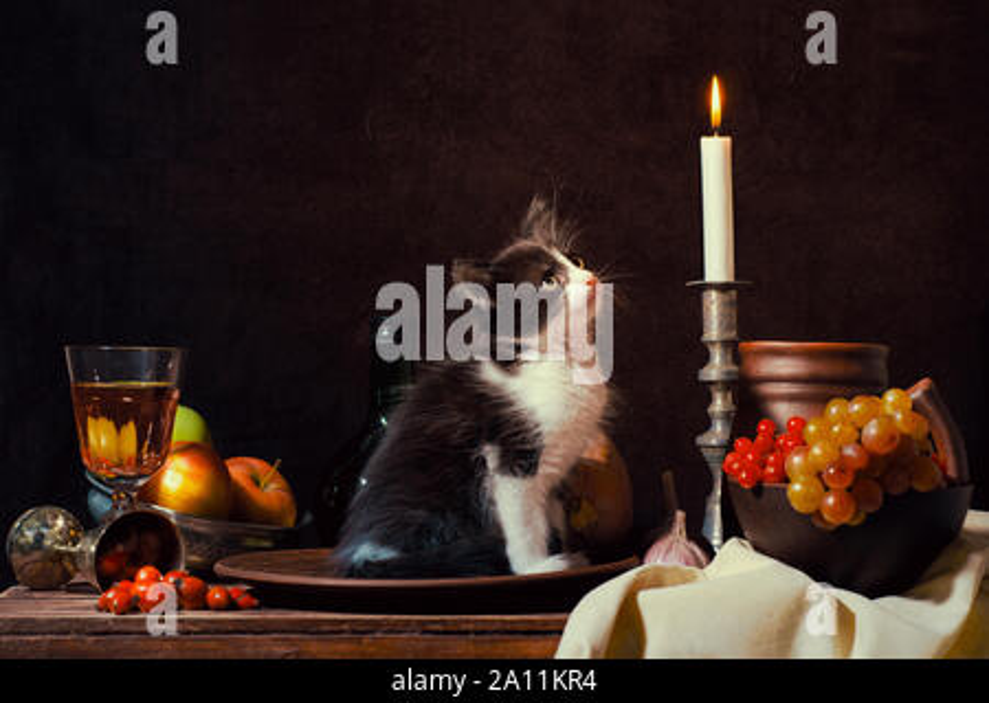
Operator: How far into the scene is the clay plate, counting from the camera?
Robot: 0.951 metres.
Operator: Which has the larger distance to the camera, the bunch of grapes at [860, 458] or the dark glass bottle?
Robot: The dark glass bottle.
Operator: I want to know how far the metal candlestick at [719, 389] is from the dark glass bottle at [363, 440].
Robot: 0.276 metres.
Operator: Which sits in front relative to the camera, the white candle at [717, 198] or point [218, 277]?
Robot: The white candle at [717, 198].
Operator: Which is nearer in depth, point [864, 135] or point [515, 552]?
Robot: Point [515, 552].
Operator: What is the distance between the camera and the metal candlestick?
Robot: 1.089 metres.
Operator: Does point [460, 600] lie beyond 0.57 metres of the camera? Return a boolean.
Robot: True
